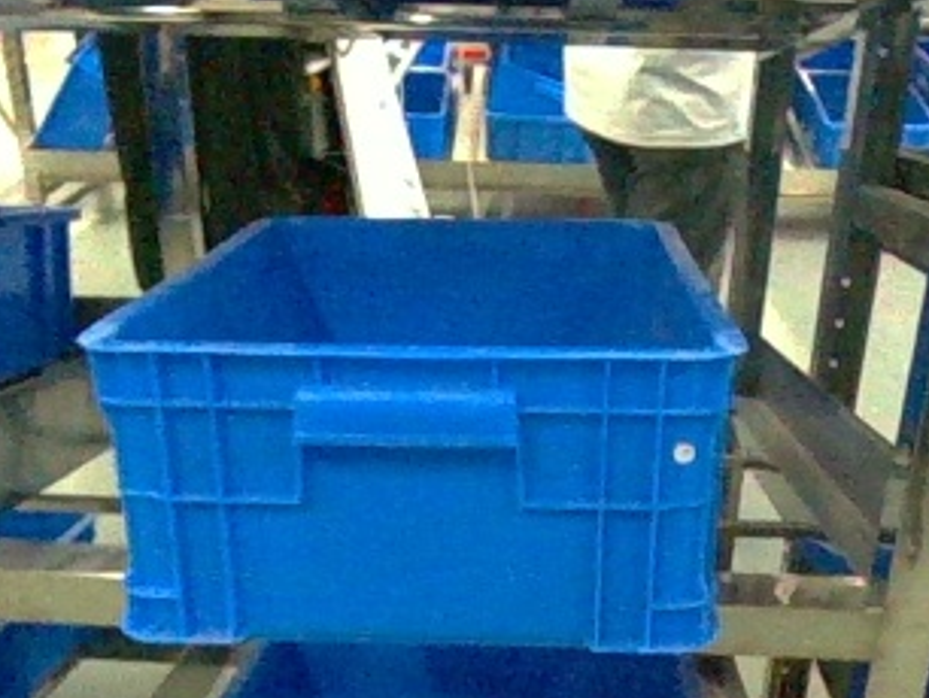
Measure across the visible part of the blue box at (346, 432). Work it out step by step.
Physical size ≈ 30.9 cm
Endpoints: (112, 430), (723, 436)
Size in pixels = √((723 − 112)² + (436 − 430)²) = 611 px
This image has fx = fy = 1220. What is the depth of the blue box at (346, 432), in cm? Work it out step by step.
Depth = focal length × physical size ÷ size in pixels = 1220 × 30.9 ÷ 611 = 61.7 cm
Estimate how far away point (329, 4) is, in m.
1.010
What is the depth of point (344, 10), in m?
1.054
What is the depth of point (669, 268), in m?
0.845
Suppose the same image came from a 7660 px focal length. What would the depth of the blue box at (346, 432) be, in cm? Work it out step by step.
Depth = focal length × physical size ÷ size in pixels = 7660 × 30.9 ÷ 611 = 387.4 cm
